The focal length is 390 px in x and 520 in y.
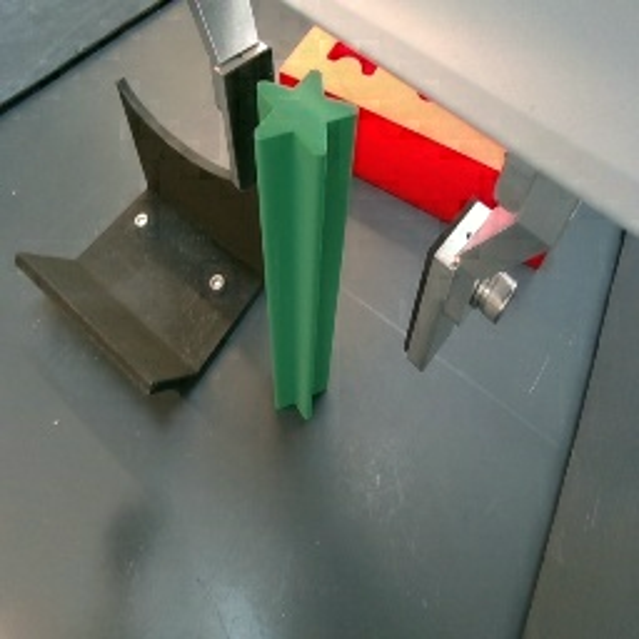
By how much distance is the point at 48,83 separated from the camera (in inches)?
14.68

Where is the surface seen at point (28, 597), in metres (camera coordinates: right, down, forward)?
(-0.143, 0.105, 0.195)

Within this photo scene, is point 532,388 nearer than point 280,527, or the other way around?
point 280,527

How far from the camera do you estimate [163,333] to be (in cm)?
25.3

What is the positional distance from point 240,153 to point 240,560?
0.154 m

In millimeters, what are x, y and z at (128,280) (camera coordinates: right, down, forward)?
(-128, -20, 269)

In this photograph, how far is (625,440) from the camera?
0.212m

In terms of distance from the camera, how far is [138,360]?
0.217 metres

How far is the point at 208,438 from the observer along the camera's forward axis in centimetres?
23.2

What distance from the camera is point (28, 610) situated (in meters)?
0.192

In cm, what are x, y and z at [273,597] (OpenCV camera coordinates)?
(-2.0, 10.7, 19.8)

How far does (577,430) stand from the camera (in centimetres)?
24.1

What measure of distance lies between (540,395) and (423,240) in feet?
0.380

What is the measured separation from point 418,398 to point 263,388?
9.8 cm

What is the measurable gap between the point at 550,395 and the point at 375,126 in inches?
7.34

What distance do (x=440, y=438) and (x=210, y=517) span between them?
0.139m

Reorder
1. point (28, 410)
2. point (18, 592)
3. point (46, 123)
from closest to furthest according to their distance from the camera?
point (18, 592), point (28, 410), point (46, 123)

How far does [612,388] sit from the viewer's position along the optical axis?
0.235m

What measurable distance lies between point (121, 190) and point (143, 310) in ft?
0.335

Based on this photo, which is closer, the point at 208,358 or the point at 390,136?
the point at 208,358

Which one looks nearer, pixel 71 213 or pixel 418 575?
pixel 418 575

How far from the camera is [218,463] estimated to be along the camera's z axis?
22.6 centimetres

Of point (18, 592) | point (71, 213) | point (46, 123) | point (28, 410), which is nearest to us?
point (18, 592)
